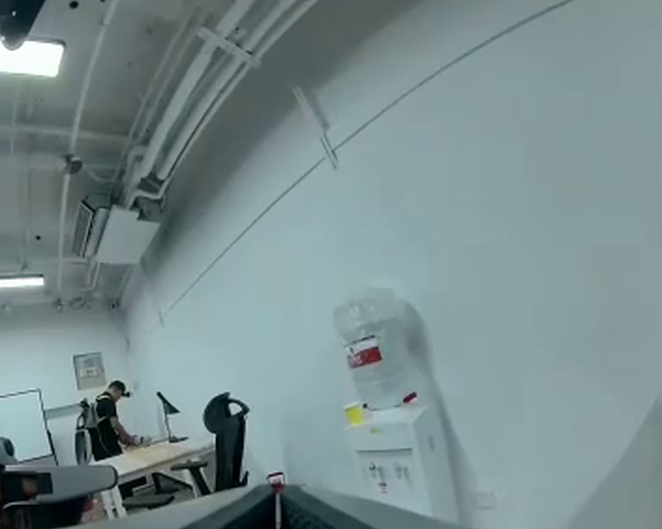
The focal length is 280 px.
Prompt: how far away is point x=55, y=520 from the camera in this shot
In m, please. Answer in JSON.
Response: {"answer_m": 0.11}

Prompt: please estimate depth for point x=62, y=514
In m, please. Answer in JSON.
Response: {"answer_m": 0.12}

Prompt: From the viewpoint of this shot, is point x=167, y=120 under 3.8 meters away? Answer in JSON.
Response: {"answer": true}

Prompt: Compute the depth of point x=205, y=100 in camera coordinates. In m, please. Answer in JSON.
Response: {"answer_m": 1.55}

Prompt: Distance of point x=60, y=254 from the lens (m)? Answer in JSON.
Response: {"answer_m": 2.21}

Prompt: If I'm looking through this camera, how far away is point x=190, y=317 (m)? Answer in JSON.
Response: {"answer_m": 2.36}

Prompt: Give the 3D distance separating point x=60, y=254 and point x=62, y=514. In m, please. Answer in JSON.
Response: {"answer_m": 3.29}

